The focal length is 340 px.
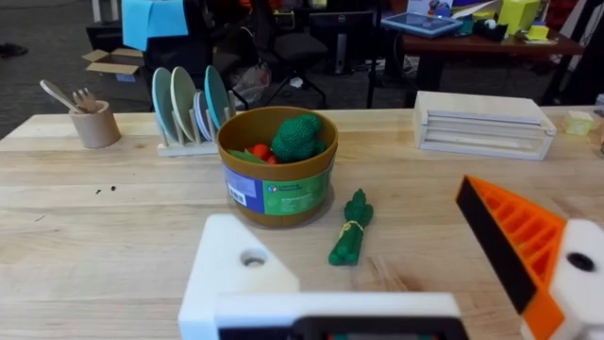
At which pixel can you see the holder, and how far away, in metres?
(95, 127), 0.543 metres

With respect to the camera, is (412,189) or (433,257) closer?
(433,257)

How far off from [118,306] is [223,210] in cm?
15.5

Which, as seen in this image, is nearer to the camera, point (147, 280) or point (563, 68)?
point (147, 280)

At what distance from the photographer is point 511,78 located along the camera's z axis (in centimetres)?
310.5

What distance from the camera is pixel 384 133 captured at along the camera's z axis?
23.20 inches

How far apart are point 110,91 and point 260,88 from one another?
4.353ft

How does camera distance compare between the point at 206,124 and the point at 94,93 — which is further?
the point at 94,93

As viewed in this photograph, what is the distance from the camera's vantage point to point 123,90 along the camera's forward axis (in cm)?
288.4

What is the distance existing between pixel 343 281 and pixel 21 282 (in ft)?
1.080

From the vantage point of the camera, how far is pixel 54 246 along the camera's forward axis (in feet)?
1.281

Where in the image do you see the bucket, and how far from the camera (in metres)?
[278,194], 0.366 metres

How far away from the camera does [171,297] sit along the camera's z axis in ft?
1.101

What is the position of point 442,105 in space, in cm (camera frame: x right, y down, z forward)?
(23.0, -11.0, 55.4)

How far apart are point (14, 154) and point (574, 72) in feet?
9.983

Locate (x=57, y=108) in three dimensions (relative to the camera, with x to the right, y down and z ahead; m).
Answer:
(-1.959, -0.527, 2.776)

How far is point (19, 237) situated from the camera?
0.401 m

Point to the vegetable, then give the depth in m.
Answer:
(352, 229), 0.372 m

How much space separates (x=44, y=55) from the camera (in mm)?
3882

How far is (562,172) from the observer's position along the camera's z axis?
1.613 ft
